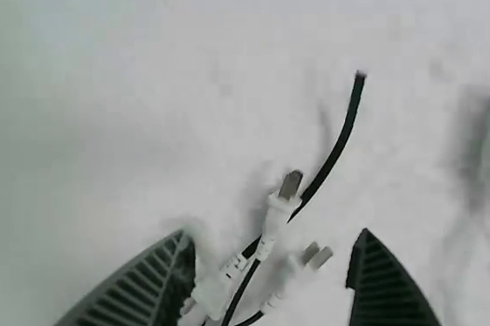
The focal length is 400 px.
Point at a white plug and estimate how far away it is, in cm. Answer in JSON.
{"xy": [313, 258], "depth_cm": 22.2}
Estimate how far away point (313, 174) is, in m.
0.208
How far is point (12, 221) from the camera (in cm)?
23.2
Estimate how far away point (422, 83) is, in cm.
18.5
